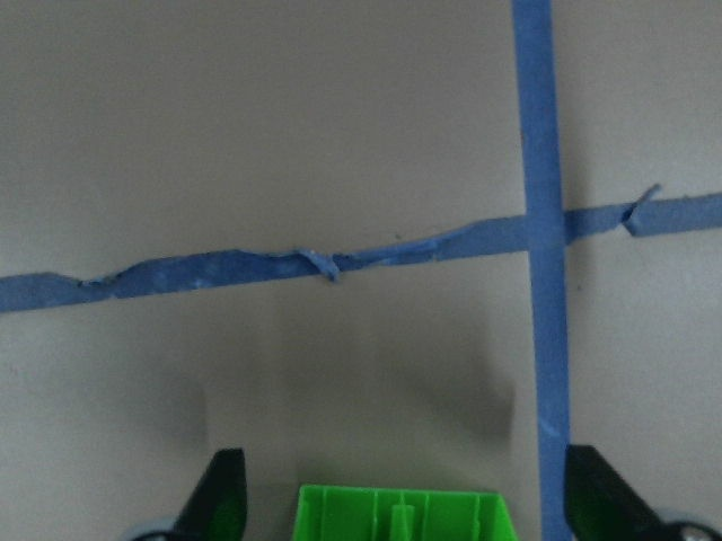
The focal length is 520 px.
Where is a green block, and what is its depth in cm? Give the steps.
Location: (334, 513)
Endpoints: (297, 512), (507, 512)
Size in the image = 507 - 297 = 210 px
Real size ~ 6.2 cm
Depth = focal length * real size / size in the image = 520 * 6.2 / 210 = 15.4 cm
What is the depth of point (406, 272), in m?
0.147
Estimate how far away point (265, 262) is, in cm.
14.6
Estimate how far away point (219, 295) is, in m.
0.148
